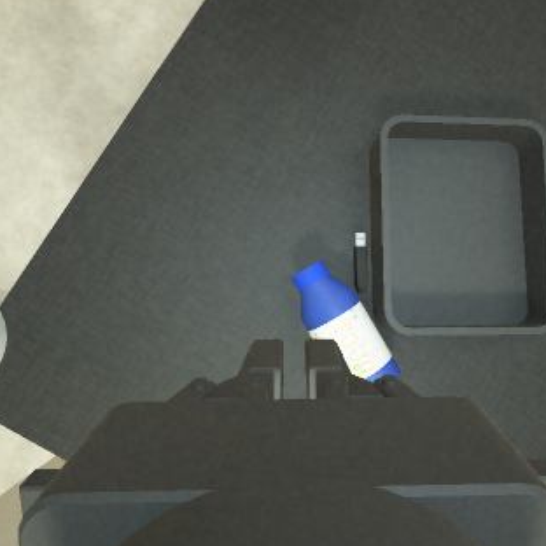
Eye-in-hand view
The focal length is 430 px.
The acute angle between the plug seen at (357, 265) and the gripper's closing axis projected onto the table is 89 deg.
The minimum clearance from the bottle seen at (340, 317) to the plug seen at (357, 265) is 1.0 centimeters.
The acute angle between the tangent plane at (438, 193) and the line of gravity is 90 deg.
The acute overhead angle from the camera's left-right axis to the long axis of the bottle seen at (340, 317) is 60 deg.
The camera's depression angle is 86 deg.
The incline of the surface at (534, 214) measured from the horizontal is 90 deg.
